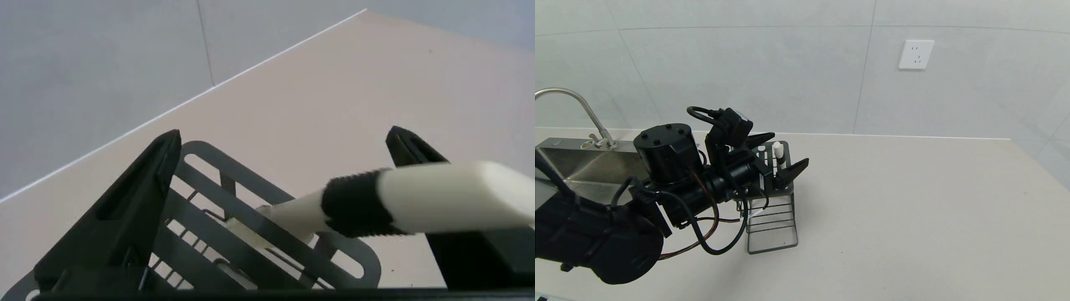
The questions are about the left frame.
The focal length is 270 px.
Operator: Which one is closer to the lens, the surface at 87,261 or the surface at 144,188, in this image?
Robot: The surface at 87,261
Operator: Let me know the depth of the surface at 61,266.
Robot: 2.5 inches
Operator: the depth at the surface at 105,231?
Robot: 2.8 inches
Operator: From this vantage point, how far off is the surface at 143,185?
Robot: 3.5 inches
Operator: Work out whether the surface at 431,138 or the surface at 115,265 is the more distant one.
Robot: The surface at 431,138
